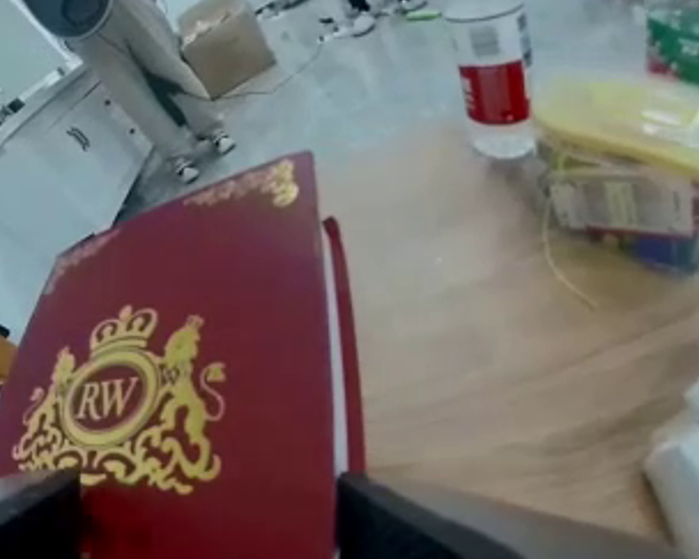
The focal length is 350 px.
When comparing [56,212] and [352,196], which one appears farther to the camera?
[56,212]

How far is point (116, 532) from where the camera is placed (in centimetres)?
6.2

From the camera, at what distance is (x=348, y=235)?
12.74 inches

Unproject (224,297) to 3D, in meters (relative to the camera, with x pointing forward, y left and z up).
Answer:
(0.099, 0.037, -0.005)

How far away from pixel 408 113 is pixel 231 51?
1.656 meters

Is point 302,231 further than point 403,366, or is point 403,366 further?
point 403,366

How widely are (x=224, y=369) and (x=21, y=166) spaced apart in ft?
5.049

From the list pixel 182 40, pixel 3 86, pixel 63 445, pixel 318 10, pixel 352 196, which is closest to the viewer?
pixel 63 445

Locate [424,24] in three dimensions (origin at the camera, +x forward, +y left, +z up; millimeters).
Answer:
(1859, -518, 1411)

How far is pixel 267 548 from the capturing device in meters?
0.062

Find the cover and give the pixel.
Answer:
[159,445]

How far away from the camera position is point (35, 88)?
5.066 ft

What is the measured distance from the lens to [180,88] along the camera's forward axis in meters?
1.345

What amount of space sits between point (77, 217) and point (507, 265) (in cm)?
157.3

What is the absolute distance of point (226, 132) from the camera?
182.4 cm

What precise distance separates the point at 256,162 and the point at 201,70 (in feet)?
4.526

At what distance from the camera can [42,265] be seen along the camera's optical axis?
1.270 metres

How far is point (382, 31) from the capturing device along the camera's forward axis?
6.527ft
